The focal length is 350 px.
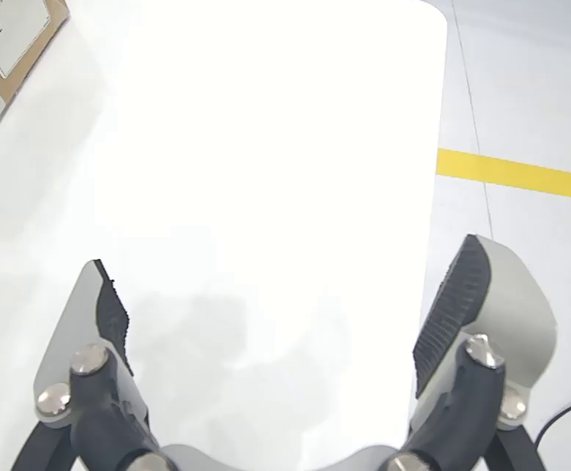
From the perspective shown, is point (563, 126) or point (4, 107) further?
point (563, 126)

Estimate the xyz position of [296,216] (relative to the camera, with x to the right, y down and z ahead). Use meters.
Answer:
(0.007, -0.011, 0.257)

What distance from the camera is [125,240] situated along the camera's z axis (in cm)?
24.1

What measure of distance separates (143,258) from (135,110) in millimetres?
124

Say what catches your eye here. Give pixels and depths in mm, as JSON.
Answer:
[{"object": "table", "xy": [247, 93], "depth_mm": 294}]

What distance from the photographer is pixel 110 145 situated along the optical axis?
26.6 centimetres

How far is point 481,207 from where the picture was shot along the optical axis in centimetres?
100.2

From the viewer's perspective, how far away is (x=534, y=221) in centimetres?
99.8

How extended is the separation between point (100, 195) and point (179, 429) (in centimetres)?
16.1

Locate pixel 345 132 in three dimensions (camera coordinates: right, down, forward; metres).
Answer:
(0.048, -0.083, 0.289)

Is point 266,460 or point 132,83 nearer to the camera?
point 266,460

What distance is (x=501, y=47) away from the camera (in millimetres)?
1327

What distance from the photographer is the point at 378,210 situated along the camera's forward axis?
0.265 meters

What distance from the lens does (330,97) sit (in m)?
0.300

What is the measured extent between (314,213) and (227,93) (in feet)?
0.421

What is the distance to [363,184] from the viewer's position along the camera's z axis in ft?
0.893

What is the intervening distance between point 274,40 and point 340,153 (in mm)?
132

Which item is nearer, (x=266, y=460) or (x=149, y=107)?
(x=266, y=460)
